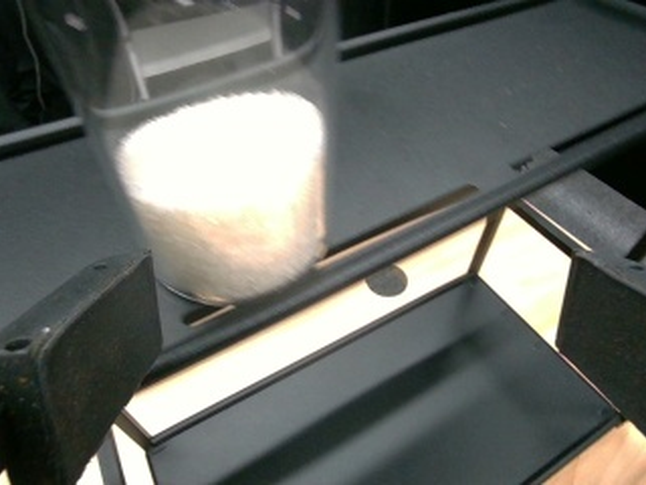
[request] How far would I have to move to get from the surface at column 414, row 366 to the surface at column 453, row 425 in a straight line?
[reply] 2.4in
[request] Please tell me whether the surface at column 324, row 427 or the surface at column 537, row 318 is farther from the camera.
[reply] The surface at column 537, row 318
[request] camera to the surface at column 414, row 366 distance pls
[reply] 16.6in
